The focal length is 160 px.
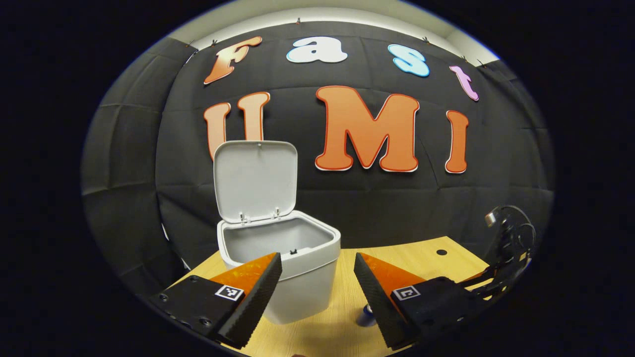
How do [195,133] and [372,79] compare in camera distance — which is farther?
[195,133]

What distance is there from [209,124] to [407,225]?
99.5 centimetres

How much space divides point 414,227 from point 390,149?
0.416 metres

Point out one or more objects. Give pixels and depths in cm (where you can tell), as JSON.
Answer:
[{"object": "blue pop can", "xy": [366, 313]}, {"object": "white garbage bin", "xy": [297, 267], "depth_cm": 21.5}]

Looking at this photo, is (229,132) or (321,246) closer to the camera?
(321,246)

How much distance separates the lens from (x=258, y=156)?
35.7cm

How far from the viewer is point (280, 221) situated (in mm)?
411

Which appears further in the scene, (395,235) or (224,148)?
(395,235)

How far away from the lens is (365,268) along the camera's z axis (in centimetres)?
10.9

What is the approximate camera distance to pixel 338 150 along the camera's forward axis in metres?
0.508

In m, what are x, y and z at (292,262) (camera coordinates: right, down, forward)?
(-0.037, 0.137, 0.208)

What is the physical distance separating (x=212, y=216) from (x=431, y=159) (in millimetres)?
999

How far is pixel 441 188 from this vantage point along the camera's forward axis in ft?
1.694

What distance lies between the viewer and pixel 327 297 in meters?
0.292

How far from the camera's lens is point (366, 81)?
43.7 cm

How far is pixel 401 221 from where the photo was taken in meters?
0.582

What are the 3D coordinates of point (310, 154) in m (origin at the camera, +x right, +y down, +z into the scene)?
(-0.023, -0.103, 0.523)

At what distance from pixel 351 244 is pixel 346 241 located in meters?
0.035
